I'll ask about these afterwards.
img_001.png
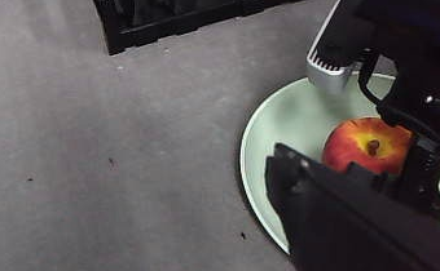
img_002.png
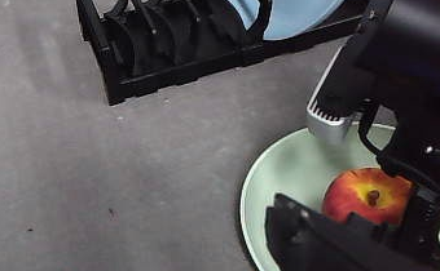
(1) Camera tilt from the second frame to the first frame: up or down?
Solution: down
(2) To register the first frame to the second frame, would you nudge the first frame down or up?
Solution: down
